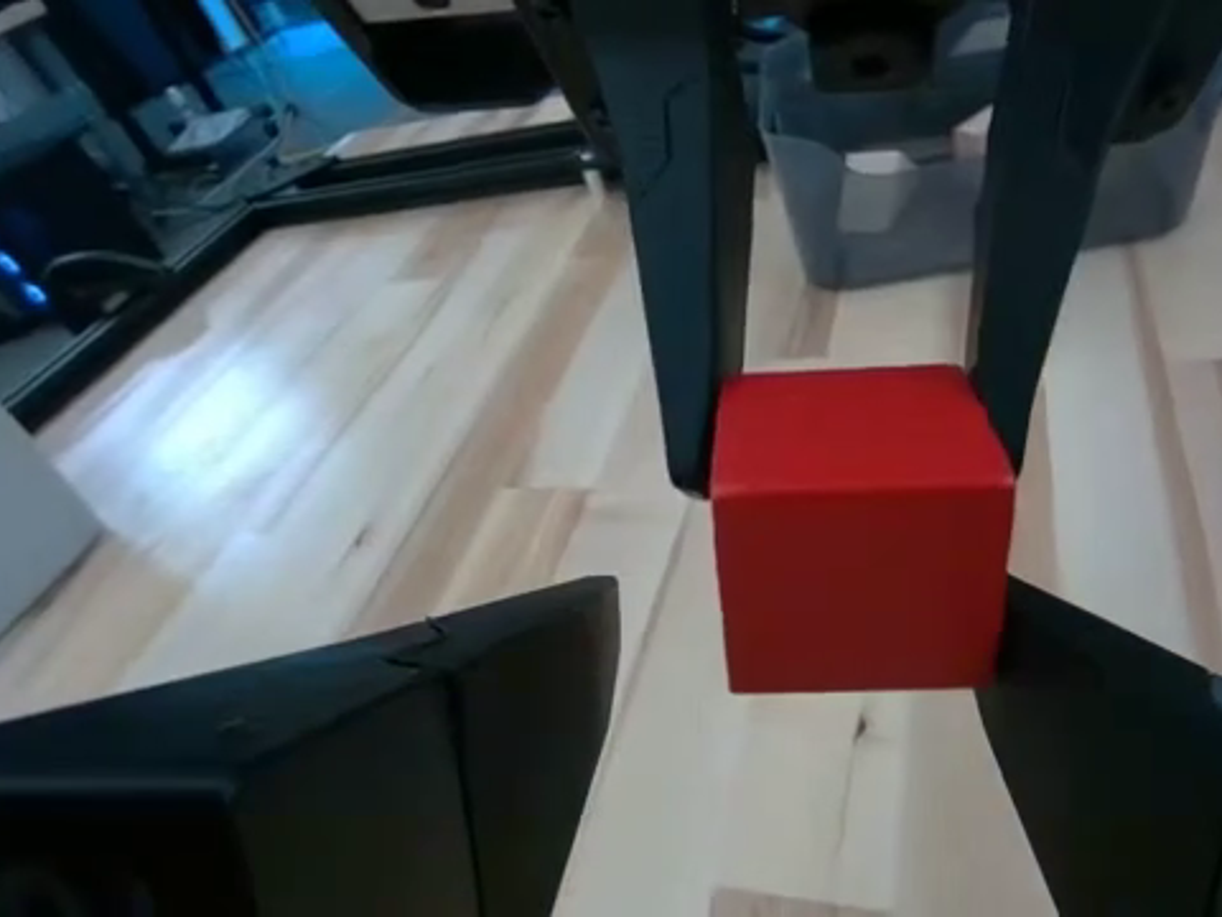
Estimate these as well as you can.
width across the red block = 1.2 in
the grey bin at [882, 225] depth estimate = 15.1 in
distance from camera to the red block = 3.4 in
